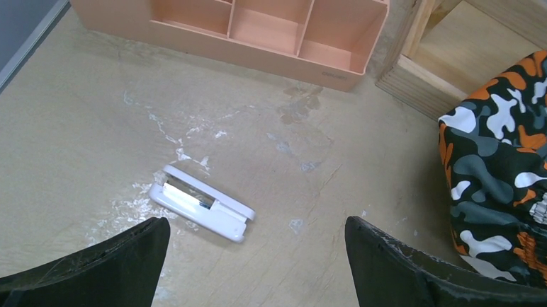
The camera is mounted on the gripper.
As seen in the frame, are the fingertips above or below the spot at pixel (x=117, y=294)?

Above

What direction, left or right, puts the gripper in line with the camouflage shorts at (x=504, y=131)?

Right

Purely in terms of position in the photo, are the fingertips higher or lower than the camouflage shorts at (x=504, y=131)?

Lower

